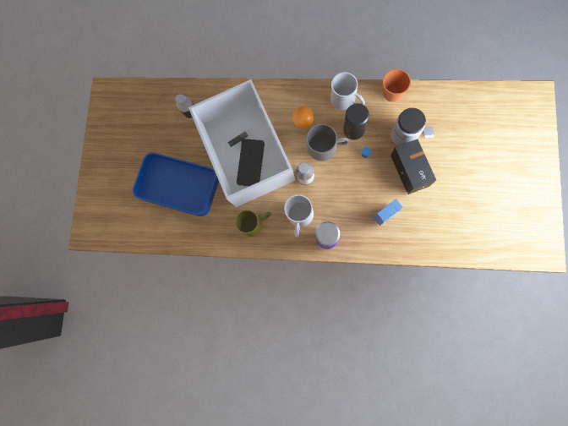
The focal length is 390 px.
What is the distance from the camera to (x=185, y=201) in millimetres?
1229

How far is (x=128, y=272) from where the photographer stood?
77.86 inches

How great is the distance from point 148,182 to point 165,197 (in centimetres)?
7.6

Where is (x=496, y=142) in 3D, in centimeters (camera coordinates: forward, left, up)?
(116.6, -63.9, 21.2)

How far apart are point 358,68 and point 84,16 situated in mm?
1569

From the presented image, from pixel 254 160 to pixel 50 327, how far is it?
1.390 meters

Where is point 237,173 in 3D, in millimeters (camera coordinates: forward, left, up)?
(1219, 141, 121)

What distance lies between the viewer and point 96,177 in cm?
127.6

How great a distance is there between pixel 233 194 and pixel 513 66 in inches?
67.03

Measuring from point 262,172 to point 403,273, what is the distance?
97.6cm

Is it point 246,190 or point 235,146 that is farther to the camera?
point 235,146

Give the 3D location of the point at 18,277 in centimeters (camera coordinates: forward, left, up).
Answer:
(203.1, 134.5, -32.7)

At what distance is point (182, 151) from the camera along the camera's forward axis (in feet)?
4.136

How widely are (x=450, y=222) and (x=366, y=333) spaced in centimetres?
86.4

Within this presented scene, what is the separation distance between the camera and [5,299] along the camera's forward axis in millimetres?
1815

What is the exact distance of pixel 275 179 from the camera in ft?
3.644

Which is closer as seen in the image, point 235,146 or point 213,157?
point 213,157

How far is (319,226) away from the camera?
1.054 m

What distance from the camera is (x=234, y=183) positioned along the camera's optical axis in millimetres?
1223

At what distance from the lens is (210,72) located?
2.117 metres
